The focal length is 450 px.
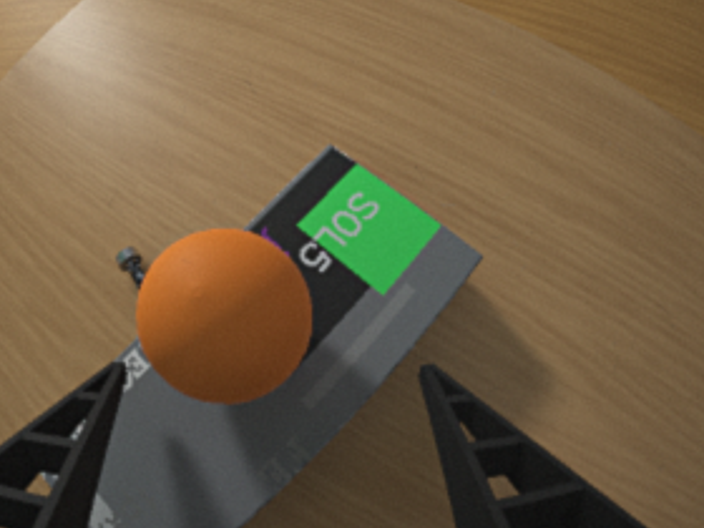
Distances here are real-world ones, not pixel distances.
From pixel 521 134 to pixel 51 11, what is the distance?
29.5 cm

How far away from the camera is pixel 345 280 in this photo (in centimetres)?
13.0

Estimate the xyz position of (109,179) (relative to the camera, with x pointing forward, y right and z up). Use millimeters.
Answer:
(167, -102, 36)

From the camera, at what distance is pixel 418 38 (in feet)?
0.636

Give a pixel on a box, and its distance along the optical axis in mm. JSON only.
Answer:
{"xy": [252, 448], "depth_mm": 113}

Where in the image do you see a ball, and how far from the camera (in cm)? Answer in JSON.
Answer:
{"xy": [225, 315], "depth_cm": 8.4}

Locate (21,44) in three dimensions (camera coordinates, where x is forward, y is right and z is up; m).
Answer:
(0.204, -0.208, 0.143)

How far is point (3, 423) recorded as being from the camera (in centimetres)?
13.0

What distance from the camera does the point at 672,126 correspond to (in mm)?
181

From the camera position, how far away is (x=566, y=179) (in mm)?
168

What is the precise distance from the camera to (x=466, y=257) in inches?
5.23

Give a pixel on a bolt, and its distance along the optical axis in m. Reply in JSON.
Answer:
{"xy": [132, 265], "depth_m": 0.146}

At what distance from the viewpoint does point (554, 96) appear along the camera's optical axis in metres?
0.183

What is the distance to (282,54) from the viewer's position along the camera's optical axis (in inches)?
7.47
